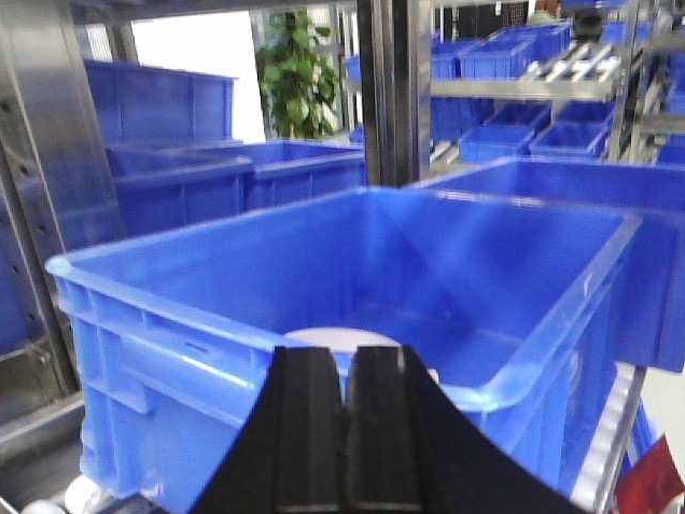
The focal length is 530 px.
The surface at (50, 27) appears at a camera distance of 15.3 inches.
The depth of the surface at (194, 265) is 18.2 inches.
From where the picture was taken, the surface at (194, 328) is about 11.2 inches away.
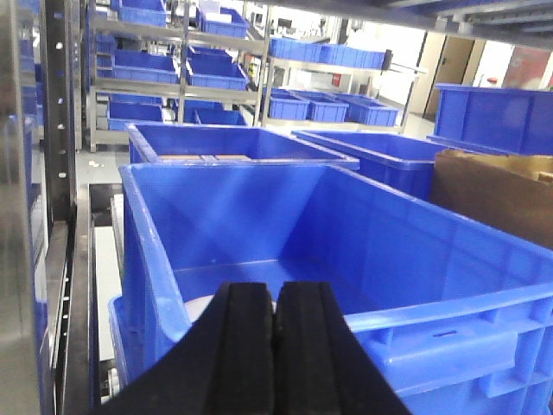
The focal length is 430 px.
The surface at (205, 144) appears at a camera distance of 41.6 inches.
The depth of the surface at (25, 367) is 8.6 inches.
From where the picture was taken, the surface at (258, 232) is about 25.8 inches away.
